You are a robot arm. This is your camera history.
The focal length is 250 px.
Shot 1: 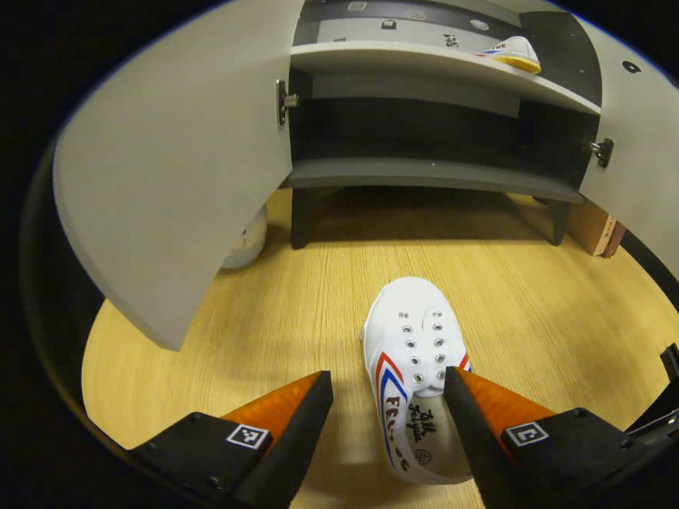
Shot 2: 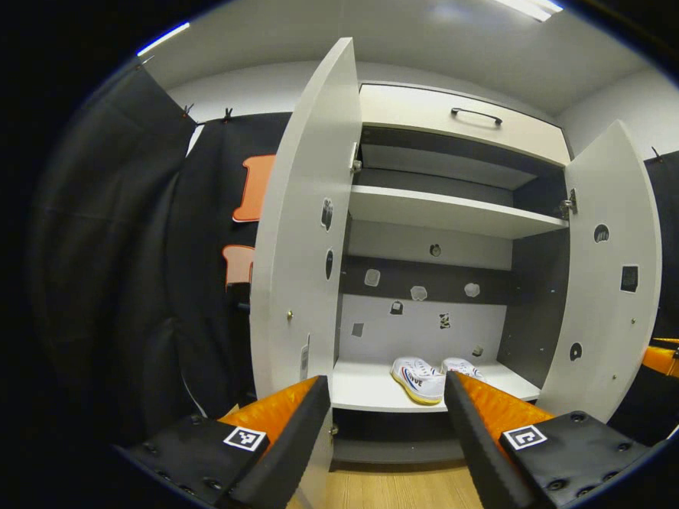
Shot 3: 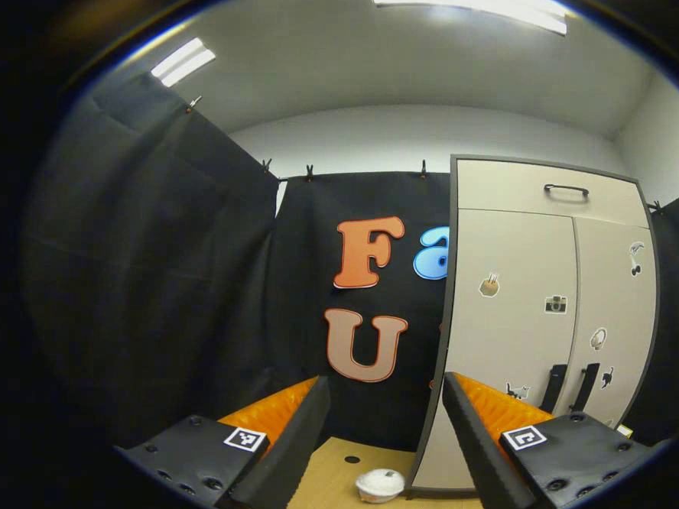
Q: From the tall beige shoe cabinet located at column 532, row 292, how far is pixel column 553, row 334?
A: About 0.128 meters apart.
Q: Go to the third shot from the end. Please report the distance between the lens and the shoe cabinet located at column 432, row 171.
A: It's roughly 0.318 meters from the lens.
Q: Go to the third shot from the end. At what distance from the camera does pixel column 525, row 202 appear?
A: 0.517 meters.
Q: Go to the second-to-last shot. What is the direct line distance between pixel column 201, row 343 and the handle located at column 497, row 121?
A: I get 1.272 meters.
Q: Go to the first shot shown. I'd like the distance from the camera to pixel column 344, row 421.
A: That's 0.171 meters.
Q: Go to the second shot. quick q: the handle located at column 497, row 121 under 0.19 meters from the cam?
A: No
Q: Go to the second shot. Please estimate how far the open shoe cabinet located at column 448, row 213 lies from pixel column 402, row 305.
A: approx 0.344 meters
